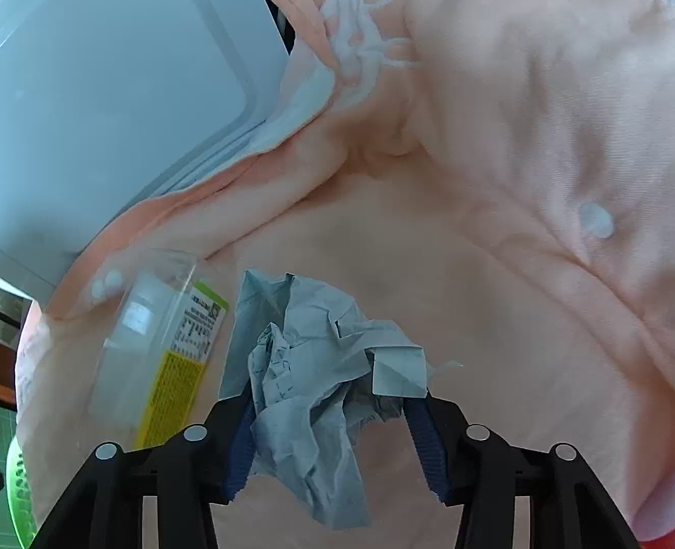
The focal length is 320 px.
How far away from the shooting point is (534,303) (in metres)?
0.129

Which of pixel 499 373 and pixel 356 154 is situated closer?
pixel 499 373

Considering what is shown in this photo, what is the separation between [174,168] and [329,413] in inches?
8.39

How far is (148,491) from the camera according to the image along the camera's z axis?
0.057 meters

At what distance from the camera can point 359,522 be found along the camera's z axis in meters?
0.077

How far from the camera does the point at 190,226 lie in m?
0.189

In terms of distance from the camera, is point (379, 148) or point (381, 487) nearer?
point (381, 487)

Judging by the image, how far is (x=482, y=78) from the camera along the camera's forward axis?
12.7cm

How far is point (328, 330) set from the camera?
10.5 cm

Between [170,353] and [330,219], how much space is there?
11.3 cm

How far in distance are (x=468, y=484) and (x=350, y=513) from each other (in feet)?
0.131

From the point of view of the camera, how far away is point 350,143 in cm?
19.3

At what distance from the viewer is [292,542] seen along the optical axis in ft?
0.352

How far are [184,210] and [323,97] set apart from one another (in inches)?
4.58

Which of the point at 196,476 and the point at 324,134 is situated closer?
the point at 196,476

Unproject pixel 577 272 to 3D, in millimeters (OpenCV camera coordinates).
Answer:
(122, -3, 128)

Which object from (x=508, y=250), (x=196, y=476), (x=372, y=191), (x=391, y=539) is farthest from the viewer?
(x=372, y=191)

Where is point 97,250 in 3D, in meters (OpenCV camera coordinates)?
(-0.180, -0.021, 0.189)

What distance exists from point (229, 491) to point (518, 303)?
0.138 metres

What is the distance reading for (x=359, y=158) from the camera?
0.198m

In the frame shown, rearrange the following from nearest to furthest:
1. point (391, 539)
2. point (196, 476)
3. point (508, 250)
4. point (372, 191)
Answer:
1. point (196, 476)
2. point (391, 539)
3. point (508, 250)
4. point (372, 191)

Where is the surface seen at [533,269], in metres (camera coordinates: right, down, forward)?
(0.097, -0.004, 0.136)

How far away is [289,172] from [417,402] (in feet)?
0.501
